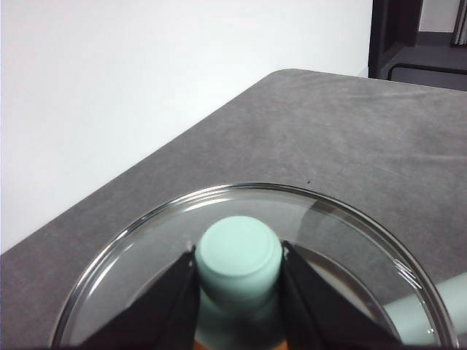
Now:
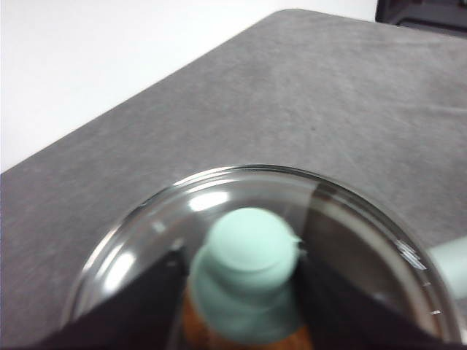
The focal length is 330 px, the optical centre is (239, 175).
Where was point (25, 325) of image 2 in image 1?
out of view
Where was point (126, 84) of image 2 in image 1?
[138, 148]
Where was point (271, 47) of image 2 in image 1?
[268, 106]
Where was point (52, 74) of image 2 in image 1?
[72, 147]
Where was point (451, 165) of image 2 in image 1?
[438, 211]
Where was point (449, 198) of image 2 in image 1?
[437, 245]
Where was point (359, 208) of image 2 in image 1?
moved
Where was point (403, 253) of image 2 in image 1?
moved
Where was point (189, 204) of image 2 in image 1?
moved
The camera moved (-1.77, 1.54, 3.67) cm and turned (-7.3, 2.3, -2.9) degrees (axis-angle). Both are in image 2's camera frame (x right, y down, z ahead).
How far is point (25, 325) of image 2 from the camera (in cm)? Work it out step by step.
In image 1: out of view, so can't triangulate
Estimated depth ≈ 28.5 cm
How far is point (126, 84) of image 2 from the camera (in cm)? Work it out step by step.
In image 1: (138, 148)
Lens distortion: small
With the camera's turn undone = (138, 148) rotated by (7.3, -2.3, 2.9) degrees = (124, 99)
Shift in y = 99 - 84 = 15 px
Pixels from centre = 99 - 175 = -76 px
Depth = (focal length * move down - pixels from centre * move ahead) / shift = (330 * 1.54 - (-76) * 3.67) / 15 = (508.2 - (-278.92)) / 15 = 787.12 / 15 = 52.5 cm
